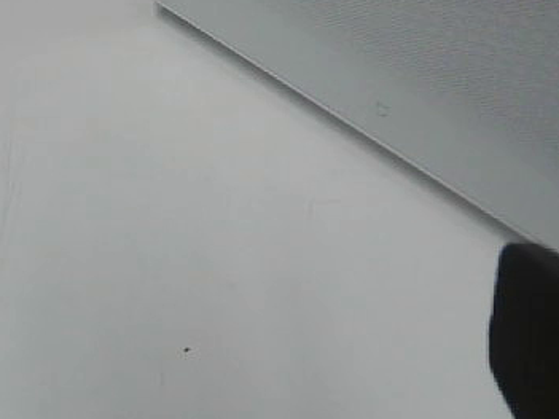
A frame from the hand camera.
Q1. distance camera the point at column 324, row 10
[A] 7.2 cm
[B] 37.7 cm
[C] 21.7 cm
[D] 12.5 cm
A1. B

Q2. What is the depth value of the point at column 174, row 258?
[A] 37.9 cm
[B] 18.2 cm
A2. A

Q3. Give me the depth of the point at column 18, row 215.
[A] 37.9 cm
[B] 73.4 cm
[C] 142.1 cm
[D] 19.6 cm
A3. A

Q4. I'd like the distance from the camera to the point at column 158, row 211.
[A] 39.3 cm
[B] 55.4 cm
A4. A

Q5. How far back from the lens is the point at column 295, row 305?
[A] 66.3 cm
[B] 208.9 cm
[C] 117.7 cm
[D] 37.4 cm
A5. D

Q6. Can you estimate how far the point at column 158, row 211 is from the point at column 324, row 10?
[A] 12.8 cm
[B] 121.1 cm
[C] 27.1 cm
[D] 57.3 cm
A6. A

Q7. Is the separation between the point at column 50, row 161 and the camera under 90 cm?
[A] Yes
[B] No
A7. A

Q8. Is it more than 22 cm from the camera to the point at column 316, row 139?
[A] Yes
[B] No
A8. A

